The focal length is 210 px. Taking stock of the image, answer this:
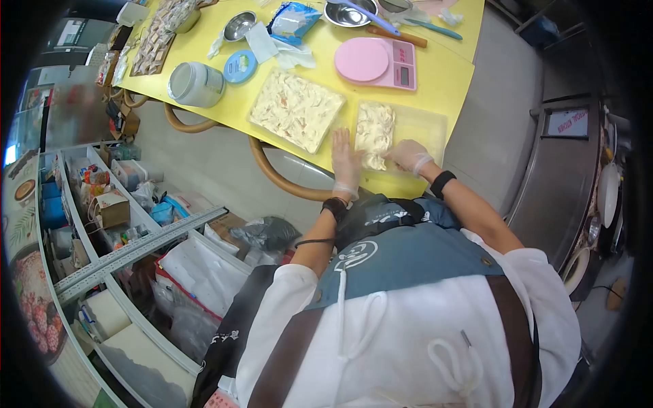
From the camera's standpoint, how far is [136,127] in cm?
167.5

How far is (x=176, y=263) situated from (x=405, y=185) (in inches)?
42.26

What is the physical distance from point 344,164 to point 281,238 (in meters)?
0.963

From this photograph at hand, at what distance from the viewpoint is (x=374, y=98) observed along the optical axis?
1.579ft

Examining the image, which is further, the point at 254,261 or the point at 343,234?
the point at 254,261

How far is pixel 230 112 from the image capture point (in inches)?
23.51

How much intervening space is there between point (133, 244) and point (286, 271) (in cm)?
104.3

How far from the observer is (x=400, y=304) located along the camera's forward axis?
0.552 feet

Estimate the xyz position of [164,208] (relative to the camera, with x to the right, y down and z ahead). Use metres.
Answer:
(-1.079, 0.030, 1.142)

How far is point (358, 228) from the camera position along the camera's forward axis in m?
0.411

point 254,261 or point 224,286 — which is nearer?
point 224,286

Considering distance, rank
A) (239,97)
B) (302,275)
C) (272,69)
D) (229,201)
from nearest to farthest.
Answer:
1. (302,275)
2. (272,69)
3. (239,97)
4. (229,201)

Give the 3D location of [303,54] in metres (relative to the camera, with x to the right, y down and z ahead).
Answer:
(-0.051, -0.425, 0.484)

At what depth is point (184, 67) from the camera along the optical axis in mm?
426

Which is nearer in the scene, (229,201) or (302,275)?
(302,275)

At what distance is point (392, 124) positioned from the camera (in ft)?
1.581

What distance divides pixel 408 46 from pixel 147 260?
152.4 centimetres

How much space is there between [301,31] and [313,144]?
1.169 feet

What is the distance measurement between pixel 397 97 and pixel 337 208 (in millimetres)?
329

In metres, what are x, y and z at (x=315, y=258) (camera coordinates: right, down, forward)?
(-0.013, 0.110, 0.409)

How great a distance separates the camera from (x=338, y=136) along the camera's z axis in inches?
19.31

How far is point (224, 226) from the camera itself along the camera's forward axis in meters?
1.336

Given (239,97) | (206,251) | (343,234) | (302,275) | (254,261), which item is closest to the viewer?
(302,275)
